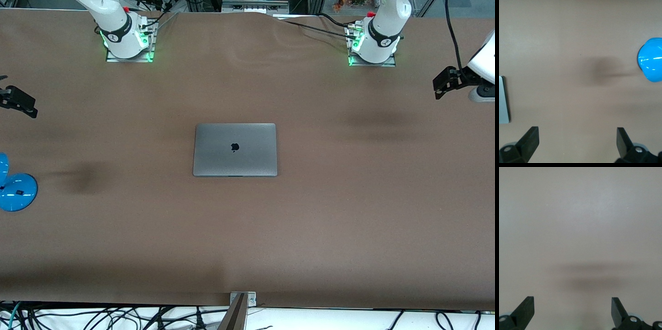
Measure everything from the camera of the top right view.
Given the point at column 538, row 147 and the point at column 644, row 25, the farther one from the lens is the point at column 538, row 147.
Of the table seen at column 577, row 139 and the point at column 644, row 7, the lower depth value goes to the point at column 644, row 7.
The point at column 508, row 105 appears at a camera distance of 59.7cm.
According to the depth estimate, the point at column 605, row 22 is 53.1cm from the camera.
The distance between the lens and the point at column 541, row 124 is 60.7cm.
